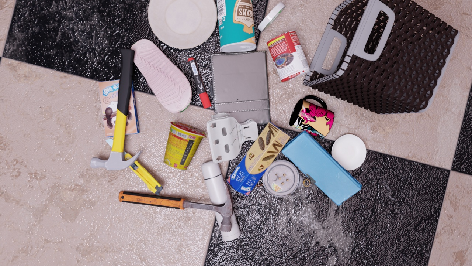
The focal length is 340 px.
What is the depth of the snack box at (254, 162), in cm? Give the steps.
Edge pixels: (279, 129), (235, 190)
Physical span across the view ~ 20.7 cm
Span in the image = sqrt((279 - 235)**2 + (190 - 129)**2) = 75 px
Depth = focal length * physical span / span in the image = 340 * 20.7 / 75 = 93.8 cm
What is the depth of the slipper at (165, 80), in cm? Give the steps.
Edge pixels: (139, 40), (185, 109)
Physical span across the view ~ 22.6 cm
Span in the image = sqrt((185 - 139)**2 + (109 - 40)**2) = 83 px
Depth = focal length * physical span / span in the image = 340 * 22.6 / 83 = 92.6 cm
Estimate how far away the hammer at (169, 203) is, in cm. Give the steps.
Edge pixels: (120, 201), (228, 188)
Physical span across the view ~ 29.4 cm
Span in the image = sqrt((228 - 120)**2 + (201 - 188)**2) = 109 px
Depth = focal length * physical span / span in the image = 340 * 29.4 / 109 = 91.7 cm
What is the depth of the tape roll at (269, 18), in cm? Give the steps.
Edge pixels: (283, 3), (259, 30)
Physical span across the view ~ 9.8 cm
Span in the image = sqrt((283 - 259)**2 + (30 - 3)**2) = 36 px
Depth = focal length * physical span / span in the image = 340 * 9.8 / 36 = 92.6 cm
